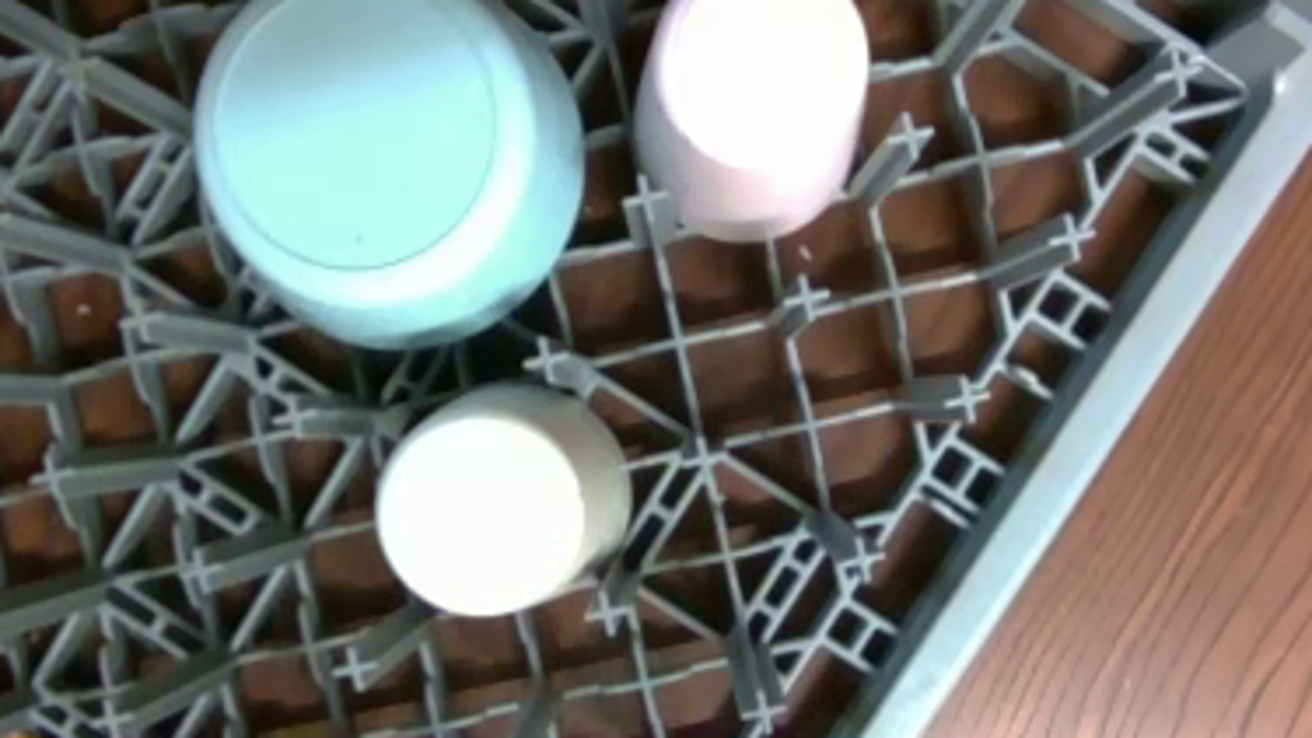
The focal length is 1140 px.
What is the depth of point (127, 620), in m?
0.41
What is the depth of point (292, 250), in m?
0.33
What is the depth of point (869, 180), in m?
0.39
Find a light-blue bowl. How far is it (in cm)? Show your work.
Location: (386, 103)
Opposite edges: (247, 7), (529, 289)
Span in pixels = sqrt((529 - 247)^2 + (289 - 7)^2) = 399 px
Actual span ≈ 11.2 cm
Depth = focal length * actual span / span in pixels = 1140 * 11.2 / 399 = 32.0 cm
